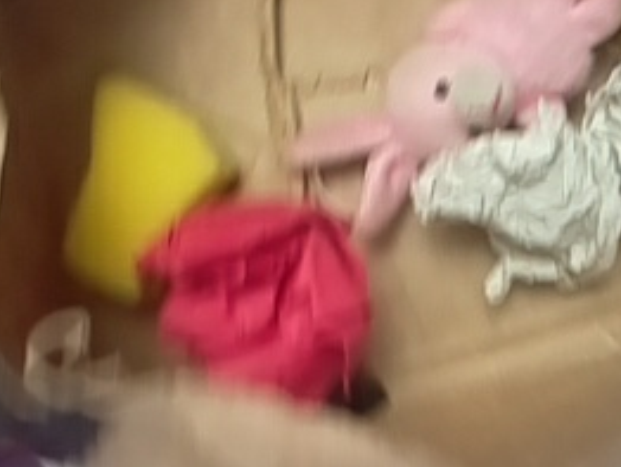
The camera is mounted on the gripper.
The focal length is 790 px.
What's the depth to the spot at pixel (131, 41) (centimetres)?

Around 26.2 cm.

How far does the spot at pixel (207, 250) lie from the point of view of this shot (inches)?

Close to 7.5 in.

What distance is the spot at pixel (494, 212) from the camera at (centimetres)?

Its depth is about 21.0 cm.

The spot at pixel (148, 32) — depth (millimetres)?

Maybe 262 mm.

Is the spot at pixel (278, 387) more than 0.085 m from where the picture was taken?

yes

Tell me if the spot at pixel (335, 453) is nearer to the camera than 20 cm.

yes

